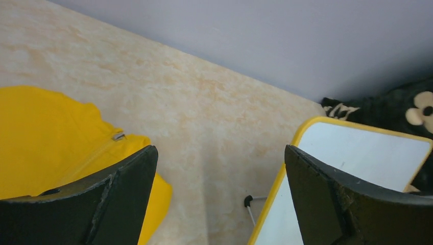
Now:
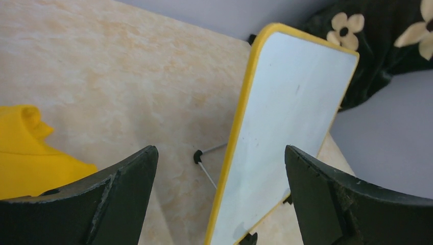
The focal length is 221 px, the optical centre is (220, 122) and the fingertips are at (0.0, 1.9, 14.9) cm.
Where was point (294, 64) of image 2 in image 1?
[338, 146]
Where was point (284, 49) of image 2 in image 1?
[327, 134]
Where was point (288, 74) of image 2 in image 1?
[331, 152]
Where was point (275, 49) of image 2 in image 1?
[318, 134]
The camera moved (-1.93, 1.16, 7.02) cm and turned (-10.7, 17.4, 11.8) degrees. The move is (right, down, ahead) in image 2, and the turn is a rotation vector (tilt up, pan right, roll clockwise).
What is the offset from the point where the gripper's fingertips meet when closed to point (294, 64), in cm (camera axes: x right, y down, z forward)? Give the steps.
In image 1: (338, 146)
Lens distortion: small
Corrected for the turn = (338, 146) rotated by (10.7, -17.4, -11.8) degrees = (261, 88)
Shift in x = 261 - 294 = -33 px
Pixels from centre = 261 - 220 = 41 px
Depth = (focal length * move right - pixels from centre * move ahead) / shift = (221 * (-1.93) - 41 * 7.02) / (-33) = (-426.53 - 287.82) / (-33) = -714.35 / (-33) = 21.6 cm
Right of the camera = (x - centre x) * depth / focal length = (294 - 220) * 21.6 / 221 = 7.2 cm
Down from the camera = (y - centre y) * depth / focal length = (64 - 122) * 21.6 / 221 = -5.7 cm
Offset = (right, down, depth) - fingertips = (7.2, -5.7, 21.6) - (0.0, 1.9, 14.9) = (7.2, -7.6, 6.7) cm
Between the fingers? no
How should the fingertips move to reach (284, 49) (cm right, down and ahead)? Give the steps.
In image 1: (327, 134)
Lens distortion: small
Corrected for the turn = (327, 134) rotated by (10.7, -17.4, -11.8) degrees = (250, 79)
Shift in x = 250 - 284 = -34 px
Pixels from centre = 250 - 220 = 30 px
Depth = (focal length * move right - pixels from centre * move ahead) / shift = (221 * (-1.93) - 30 * 7.02) / (-34) = (-426.53 - 210.6) / (-34) = -637.13 / (-34) = 18.7 cm
Right of the camera = (x - centre x) * depth / focal length = (284 - 220) * 18.7 / 221 = 5.4 cm
Down from the camera = (y - centre y) * depth / focal length = (49 - 122) * 18.7 / 221 = -6.2 cm
Offset = (right, down, depth) - fingertips = (5.4, -6.2, 18.7) - (0.0, 1.9, 14.9) = (5.4, -8.1, 3.8) cm
Between the fingers? no
